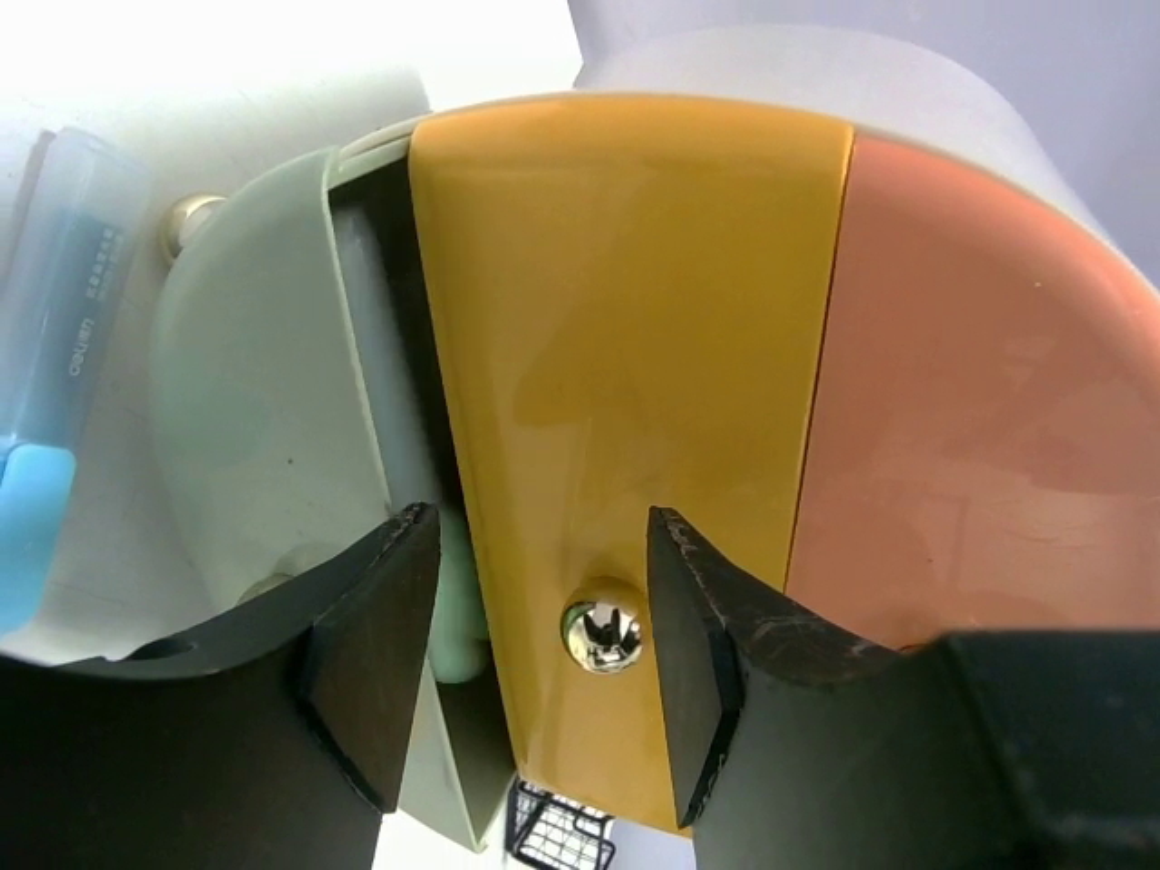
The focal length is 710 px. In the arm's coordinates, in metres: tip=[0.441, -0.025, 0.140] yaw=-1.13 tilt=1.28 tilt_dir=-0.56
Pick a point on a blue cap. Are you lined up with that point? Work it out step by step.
Blue cap: pixel (38, 472)
Going straight down, the gripper lands at: (107, 449)
Offset right in the image ≈ -0.027 m
Offset up in the image ≈ 0.005 m, after correcting for the viewing angle (in raw pixels, the point is below the landing spot)
Image right, in the arm's axes = (cos(yaw), sin(yaw)) = (cos(-1.13), sin(-1.13)) = (0.427, -0.904)
Image up, in the arm's axes = (-sin(yaw), cos(yaw)) = (0.904, 0.427)
Move = offset right × image right + offset up × image up = -0.027 × (0.427, -0.904) + 0.005 × (0.904, 0.427) = (-0.007, 0.027) m
Goal = tip + move = (0.441, -0.025) + (-0.007, 0.027) = (0.434, 0.002) m
Length of the move = √((-0.007)² + 0.027²) = 0.028 m
Lined up (within 0.02 m)? 0.028 ≥ 0.02, so no
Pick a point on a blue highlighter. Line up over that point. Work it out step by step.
Blue highlighter: pixel (62, 289)
Going straight down, the gripper lands at: (107, 449)
Offset right in the image ≈ -0.009 m
Offset up in the image ≈ 0.044 m
Image right, in the arm's axes = (cos(yaw), sin(yaw)) = (cos(-1.13), sin(-1.13)) = (0.427, -0.904)
Image up, in the arm's axes = (-sin(yaw), cos(yaw)) = (0.904, 0.427)
Move = offset right × image right + offset up × image up = -0.009 × (0.427, -0.904) + 0.044 × (0.904, 0.427) = (0.036, 0.027) m
Goal = tip + move = (0.441, -0.025) + (0.036, 0.027) = (0.477, 0.002) m
Length of the move = √(0.036² + 0.027²) = 0.045 m
Already lined up (within 0.02 m)? 0.045 ≥ 0.02, so no
